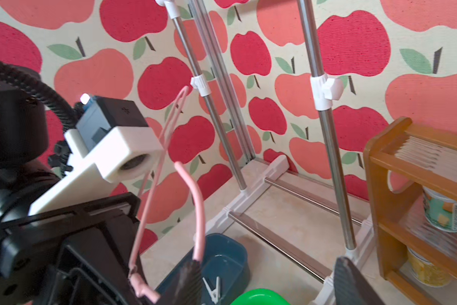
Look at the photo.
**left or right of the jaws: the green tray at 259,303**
I'd say left.

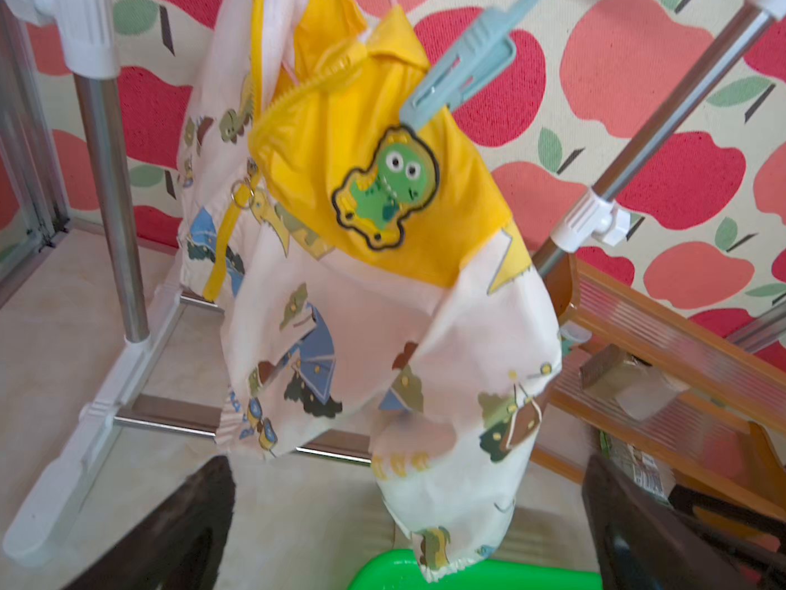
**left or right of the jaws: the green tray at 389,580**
I'd say left.

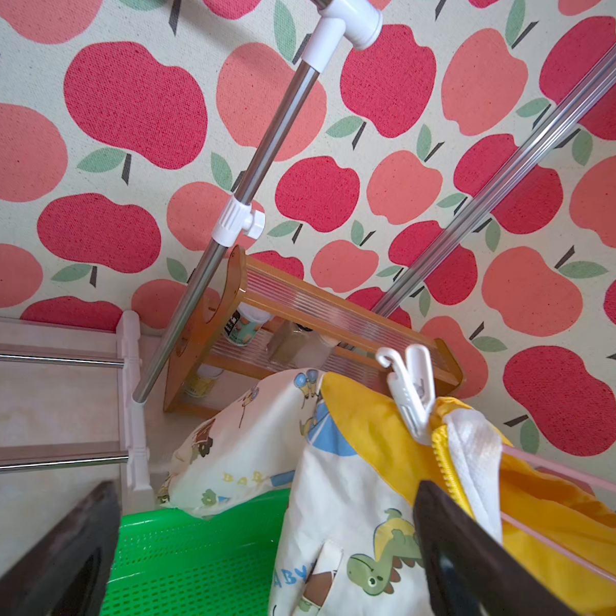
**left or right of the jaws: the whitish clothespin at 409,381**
I'd say right.

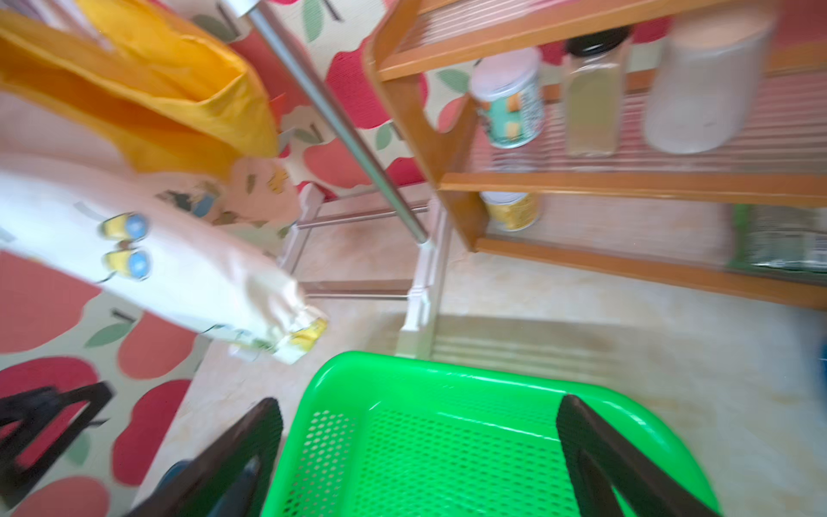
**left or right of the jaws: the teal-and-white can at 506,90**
I'd say right.

